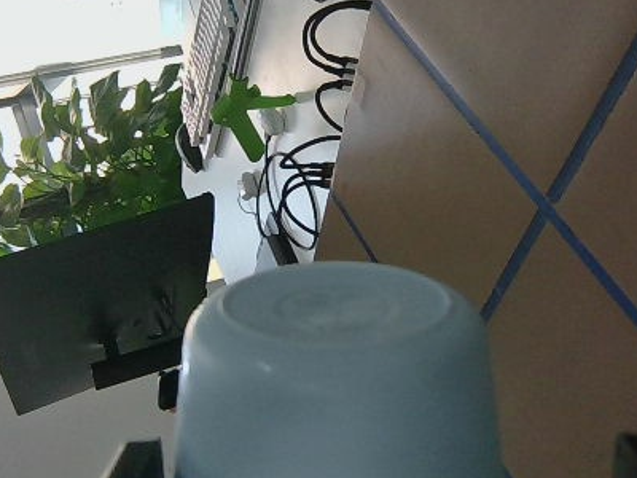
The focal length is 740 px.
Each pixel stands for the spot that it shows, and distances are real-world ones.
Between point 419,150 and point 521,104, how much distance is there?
0.139 meters

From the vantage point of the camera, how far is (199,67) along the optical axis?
4.142 feet

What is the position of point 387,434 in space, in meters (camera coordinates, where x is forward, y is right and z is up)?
(0.123, 0.011, -0.032)

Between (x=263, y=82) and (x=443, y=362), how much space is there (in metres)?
1.005

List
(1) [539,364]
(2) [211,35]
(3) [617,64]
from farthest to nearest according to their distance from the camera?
(2) [211,35] > (1) [539,364] > (3) [617,64]

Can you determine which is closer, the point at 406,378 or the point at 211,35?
the point at 406,378

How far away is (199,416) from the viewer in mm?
134

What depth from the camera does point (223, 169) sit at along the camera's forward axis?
1.395 meters

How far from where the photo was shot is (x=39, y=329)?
1033 mm

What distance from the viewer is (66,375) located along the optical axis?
117.5 cm

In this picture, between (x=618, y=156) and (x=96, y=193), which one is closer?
(x=618, y=156)

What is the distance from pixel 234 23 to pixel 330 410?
1018 mm

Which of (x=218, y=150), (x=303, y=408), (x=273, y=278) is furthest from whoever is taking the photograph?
(x=218, y=150)

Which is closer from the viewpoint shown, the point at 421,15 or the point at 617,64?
the point at 617,64

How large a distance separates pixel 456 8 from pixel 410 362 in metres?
0.428

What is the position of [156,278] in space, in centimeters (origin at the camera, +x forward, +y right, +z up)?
(106.6, -23.0, -5.5)

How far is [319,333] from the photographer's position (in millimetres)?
130

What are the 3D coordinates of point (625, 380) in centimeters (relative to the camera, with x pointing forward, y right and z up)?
(46.2, 18.9, -8.7)

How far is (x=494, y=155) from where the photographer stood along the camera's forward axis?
0.514 meters

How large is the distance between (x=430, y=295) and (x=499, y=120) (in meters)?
0.378

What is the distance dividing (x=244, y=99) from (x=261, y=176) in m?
0.264

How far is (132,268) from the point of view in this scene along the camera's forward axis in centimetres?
102.0

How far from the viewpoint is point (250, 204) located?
4.257 feet
